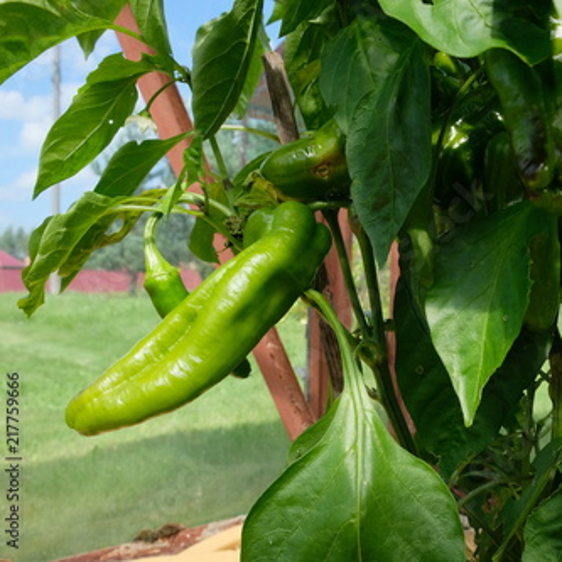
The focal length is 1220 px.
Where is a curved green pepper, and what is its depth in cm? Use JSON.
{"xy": [208, 326], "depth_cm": 49.3}
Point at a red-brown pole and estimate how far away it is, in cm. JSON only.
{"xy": [174, 127], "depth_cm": 86.5}
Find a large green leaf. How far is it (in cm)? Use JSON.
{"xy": [390, 149], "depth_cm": 46.1}
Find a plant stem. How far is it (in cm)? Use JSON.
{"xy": [383, 348], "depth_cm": 52.8}
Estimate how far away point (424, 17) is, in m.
0.42
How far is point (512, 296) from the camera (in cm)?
45.4
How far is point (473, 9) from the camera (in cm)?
42.3
